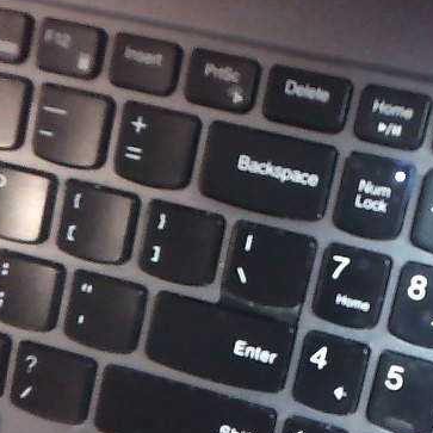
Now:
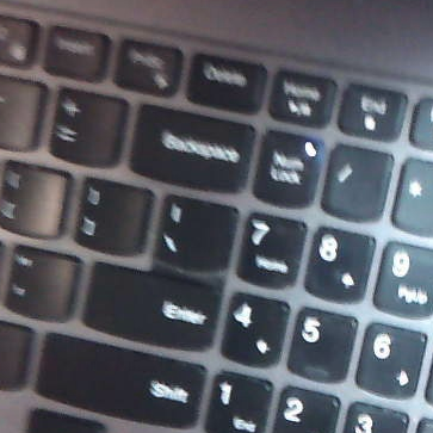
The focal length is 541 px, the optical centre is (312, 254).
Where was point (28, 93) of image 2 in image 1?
[92, 107]
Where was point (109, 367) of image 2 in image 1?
[172, 405]
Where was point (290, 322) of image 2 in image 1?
[370, 367]
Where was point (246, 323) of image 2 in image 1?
[321, 365]
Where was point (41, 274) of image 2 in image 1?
[103, 302]
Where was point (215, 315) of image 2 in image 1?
[288, 354]
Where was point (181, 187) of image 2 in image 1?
[255, 214]
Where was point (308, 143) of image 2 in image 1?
[397, 167]
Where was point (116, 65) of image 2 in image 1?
[187, 77]
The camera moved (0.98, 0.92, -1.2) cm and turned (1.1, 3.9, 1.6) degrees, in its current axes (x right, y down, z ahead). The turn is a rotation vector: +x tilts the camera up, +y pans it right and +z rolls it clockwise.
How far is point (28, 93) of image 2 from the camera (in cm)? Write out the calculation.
Same point in image 1: (92, 107)
Lens distortion: small
Corrected for the turn = (92, 107) rotated by (-1.1, -3.9, -1.6) degrees = (45, 121)
Shift in y = 121 − 93 = 28 px
Pixels from centre = 121 − 254 = -133 px
Depth = (focal length × move down − pixels from centre × move ahead) / shift = (541 × 0.92 − (-133) × (-1.2)) / 28 = (497.72 − 159.6) / 28 = 338.12 / 28 = 12.1 cm
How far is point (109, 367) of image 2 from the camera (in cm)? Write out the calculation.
Same point in image 1: (172, 405)
Lens distortion: small
Corrected for the turn = (172, 405) rotated by (-1.1, -3.9, -1.6) degrees = (136, 424)
Shift in y = 424 − 367 = 57 px
Pixels from centre = 424 − 254 = 170 px
Depth = (focal length × move down − pixels from centre × move ahead) / shift = (541 × 0.92 − 170 × (-1.2)) / 57 = (497.72 − (-204)) / 57 = 701.72 / 57 = 12.3 cm
